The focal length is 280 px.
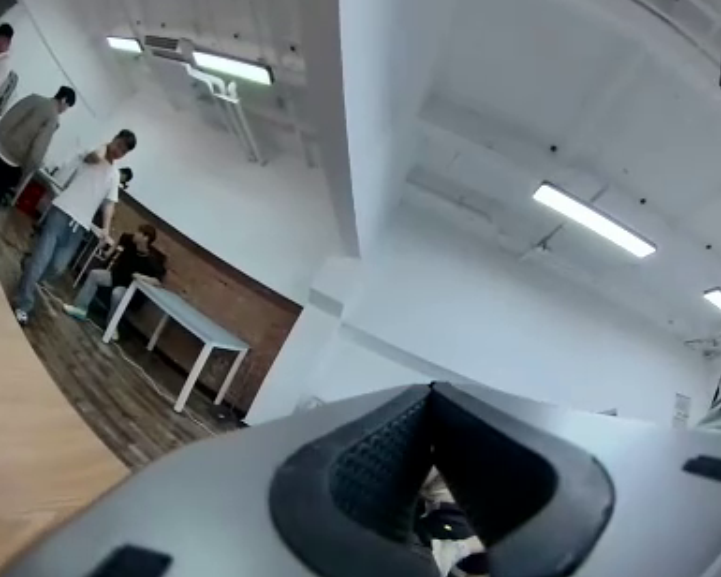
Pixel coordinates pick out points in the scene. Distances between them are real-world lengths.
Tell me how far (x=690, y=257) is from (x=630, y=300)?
3.365 ft

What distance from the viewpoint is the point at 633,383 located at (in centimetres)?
256.4

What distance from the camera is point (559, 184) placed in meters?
1.98

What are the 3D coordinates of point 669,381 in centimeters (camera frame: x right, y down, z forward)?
(416.1, 155.8, 249.1)

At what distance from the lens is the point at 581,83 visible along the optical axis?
132.2cm

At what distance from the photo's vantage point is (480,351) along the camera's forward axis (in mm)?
2878

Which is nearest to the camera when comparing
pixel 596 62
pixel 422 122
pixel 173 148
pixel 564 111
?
pixel 596 62

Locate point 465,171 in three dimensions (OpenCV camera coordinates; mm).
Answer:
(1085, -1237, 2667)

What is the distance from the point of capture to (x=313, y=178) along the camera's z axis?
3.61m

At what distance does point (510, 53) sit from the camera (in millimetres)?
1453

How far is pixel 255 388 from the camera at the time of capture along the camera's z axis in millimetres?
3074

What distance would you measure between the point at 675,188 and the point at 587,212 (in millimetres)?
1090

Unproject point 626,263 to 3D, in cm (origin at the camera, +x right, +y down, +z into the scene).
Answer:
(308.6, -18.8, 240.6)

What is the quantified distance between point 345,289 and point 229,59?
2616mm

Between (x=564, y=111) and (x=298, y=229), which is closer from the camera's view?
(x=564, y=111)

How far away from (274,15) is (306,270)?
275.1 cm

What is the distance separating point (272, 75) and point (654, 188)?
3.77 metres

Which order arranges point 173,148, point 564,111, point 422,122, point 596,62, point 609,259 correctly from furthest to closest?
point 173,148
point 609,259
point 422,122
point 564,111
point 596,62

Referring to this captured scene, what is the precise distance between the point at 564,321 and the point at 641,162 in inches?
79.38

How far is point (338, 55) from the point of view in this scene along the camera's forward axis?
931 mm

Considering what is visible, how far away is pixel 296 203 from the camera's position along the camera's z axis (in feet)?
11.59

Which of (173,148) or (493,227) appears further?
(173,148)

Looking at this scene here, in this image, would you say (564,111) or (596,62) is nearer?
(596,62)
